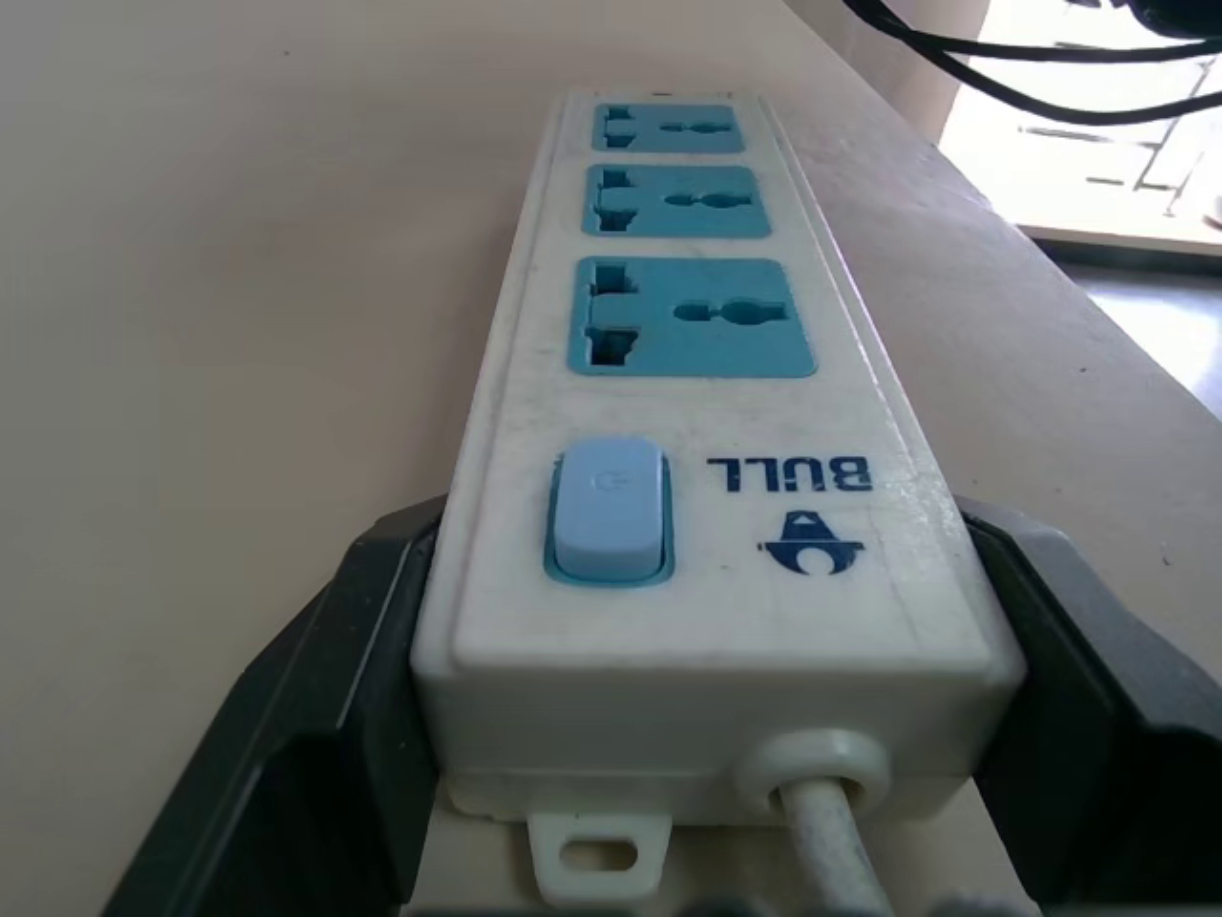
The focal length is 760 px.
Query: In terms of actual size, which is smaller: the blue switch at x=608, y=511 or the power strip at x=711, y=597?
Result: the blue switch
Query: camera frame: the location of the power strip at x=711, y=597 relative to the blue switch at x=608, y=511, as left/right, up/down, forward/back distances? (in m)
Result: right: 0.010 metres; down: 0.008 metres; back: 0.005 metres
